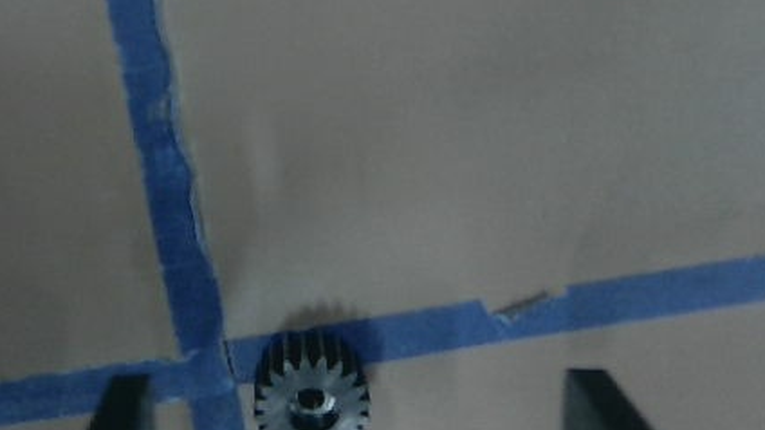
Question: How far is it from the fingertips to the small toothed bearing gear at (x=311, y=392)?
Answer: 0.9 centimetres in a straight line.

